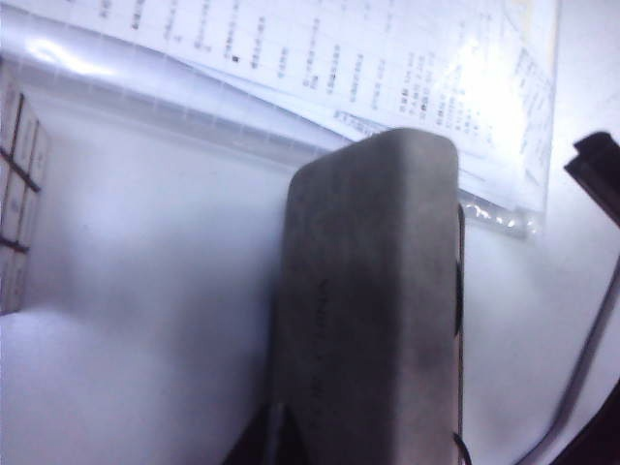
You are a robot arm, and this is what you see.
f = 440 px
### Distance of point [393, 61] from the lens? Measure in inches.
Around 7.5 in.

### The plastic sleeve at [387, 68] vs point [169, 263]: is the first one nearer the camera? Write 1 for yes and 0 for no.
0

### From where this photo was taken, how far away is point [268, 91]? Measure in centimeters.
Around 16.8 cm.

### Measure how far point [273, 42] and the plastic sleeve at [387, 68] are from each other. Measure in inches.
Around 2.0 in.

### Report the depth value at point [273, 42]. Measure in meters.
Around 0.169 m.

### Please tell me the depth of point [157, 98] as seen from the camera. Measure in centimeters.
Around 15.3 cm.

